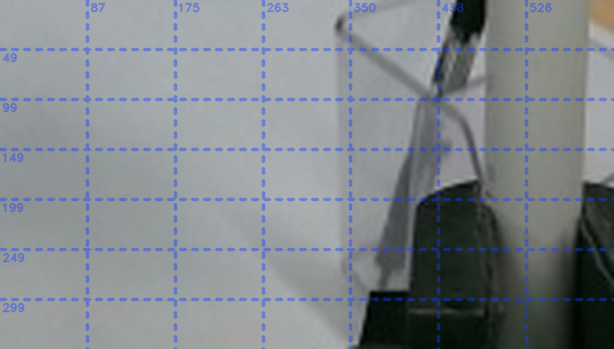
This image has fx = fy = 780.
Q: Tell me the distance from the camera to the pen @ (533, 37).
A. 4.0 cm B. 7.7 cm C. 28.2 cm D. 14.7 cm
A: B
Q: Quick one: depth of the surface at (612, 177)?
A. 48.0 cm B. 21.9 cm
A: B
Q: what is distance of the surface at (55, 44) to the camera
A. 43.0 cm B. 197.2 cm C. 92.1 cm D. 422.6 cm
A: A
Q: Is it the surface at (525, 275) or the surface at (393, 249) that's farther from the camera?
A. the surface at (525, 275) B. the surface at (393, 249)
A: B
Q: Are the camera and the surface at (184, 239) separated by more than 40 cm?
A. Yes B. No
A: B
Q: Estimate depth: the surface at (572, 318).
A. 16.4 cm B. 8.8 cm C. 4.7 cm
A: B
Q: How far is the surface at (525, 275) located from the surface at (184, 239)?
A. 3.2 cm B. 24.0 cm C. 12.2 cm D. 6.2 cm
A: B
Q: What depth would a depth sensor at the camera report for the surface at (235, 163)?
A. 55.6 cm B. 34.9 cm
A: B
